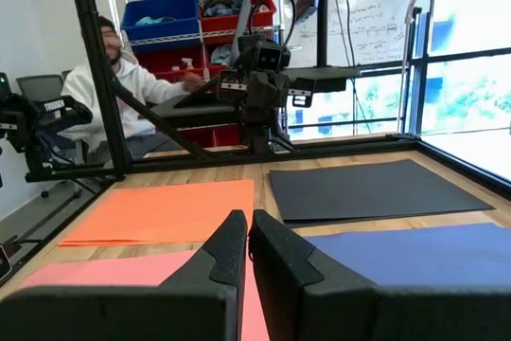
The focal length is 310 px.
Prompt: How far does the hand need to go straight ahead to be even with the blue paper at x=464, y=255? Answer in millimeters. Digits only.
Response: 204

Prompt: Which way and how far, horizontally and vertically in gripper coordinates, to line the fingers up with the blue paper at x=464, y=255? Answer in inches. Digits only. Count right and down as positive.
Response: 10.8, 6.3

